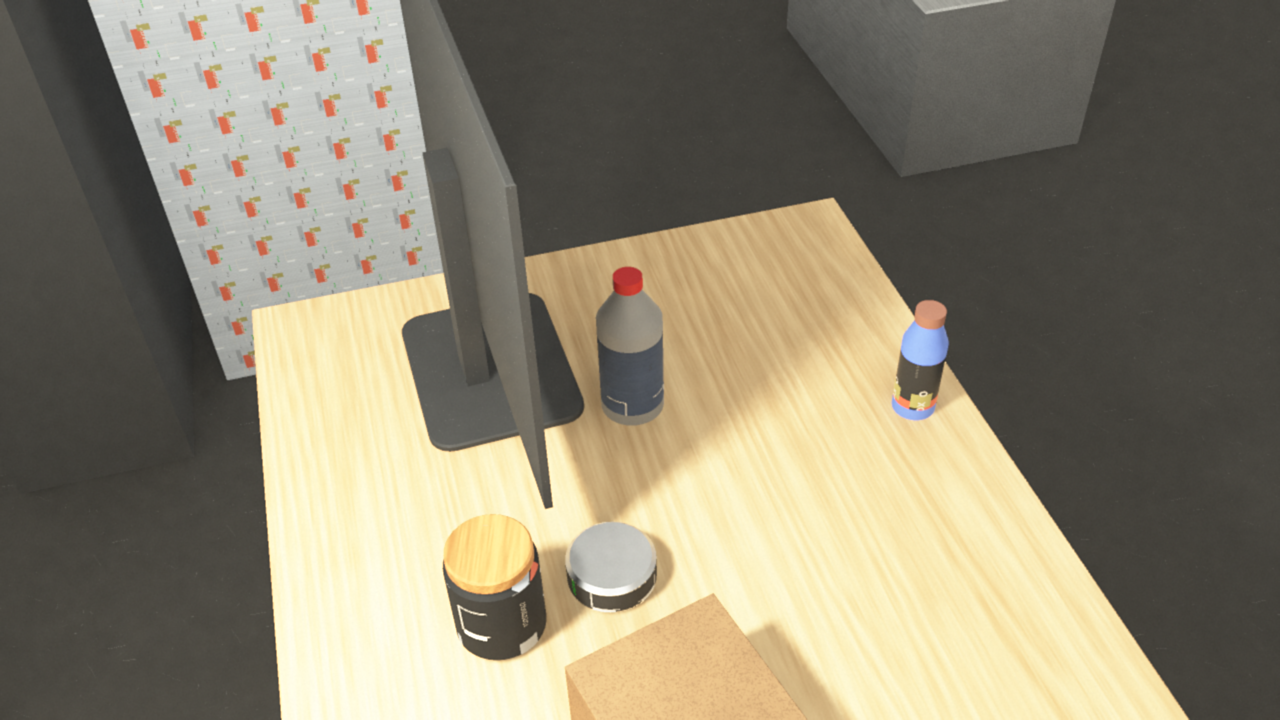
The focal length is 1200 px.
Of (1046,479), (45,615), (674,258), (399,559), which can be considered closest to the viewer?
(399,559)

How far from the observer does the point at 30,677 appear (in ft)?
5.889

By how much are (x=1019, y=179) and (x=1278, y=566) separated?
1061 mm

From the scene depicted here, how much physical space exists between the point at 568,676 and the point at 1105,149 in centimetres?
219.7

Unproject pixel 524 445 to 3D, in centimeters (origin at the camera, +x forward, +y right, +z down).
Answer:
(113.6, -10.9, 8.1)

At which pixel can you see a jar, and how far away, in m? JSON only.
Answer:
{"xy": [494, 587], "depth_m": 1.005}

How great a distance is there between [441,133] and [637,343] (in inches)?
11.48

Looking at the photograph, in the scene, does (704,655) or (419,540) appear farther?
(419,540)

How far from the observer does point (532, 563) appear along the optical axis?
1031 millimetres

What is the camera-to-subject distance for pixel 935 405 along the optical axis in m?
1.283

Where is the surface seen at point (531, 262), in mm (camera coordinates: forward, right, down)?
(1490, -134, -121)

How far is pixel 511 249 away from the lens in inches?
35.10

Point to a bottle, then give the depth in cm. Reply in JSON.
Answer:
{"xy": [921, 362], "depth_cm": 122.3}

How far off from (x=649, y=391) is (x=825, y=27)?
1889mm

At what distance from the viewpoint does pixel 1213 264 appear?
242.1 centimetres

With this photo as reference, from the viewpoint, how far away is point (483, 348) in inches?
50.81

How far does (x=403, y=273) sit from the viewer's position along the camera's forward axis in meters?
2.189

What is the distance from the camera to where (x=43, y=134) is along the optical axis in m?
1.642

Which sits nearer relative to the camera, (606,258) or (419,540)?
(419,540)
